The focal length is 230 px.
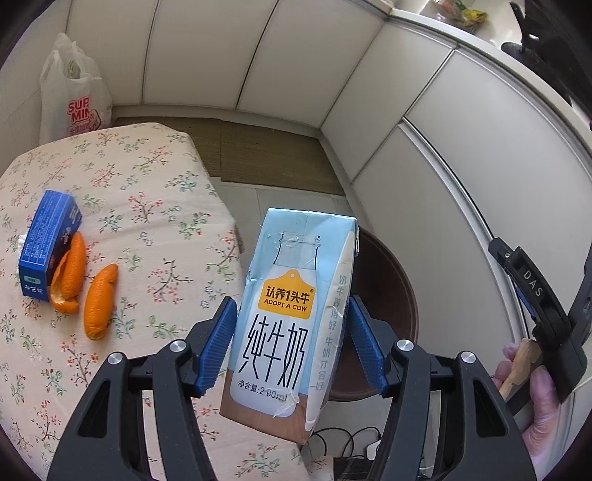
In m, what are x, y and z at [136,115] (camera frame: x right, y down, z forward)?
(-0.652, -0.543, 0.674)

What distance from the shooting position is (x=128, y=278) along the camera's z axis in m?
0.211

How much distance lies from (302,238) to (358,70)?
0.961 metres

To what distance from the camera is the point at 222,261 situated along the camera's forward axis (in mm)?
273

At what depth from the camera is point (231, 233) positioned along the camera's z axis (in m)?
0.304

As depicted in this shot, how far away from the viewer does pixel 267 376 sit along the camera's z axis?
87 millimetres

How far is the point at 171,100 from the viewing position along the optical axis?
677 mm

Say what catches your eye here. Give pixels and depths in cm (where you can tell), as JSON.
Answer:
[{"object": "blue box", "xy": [47, 242]}, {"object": "floral cloth", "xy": [156, 207], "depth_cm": 27.0}, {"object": "white plastic bag", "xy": [72, 91]}, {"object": "brown trash bin", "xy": [392, 296], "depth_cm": 35.8}]

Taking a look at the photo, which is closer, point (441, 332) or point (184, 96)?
point (441, 332)

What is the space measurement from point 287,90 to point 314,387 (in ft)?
3.222

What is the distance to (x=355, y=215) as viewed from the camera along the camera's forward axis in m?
0.834

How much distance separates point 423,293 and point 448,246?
0.143 metres

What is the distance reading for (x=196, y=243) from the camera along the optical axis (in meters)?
0.271

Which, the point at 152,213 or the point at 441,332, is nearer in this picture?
the point at 152,213

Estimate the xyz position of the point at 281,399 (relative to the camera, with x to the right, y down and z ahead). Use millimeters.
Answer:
(-4, 66, 82)

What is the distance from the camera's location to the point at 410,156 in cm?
55.0

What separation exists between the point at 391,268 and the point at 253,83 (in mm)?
826
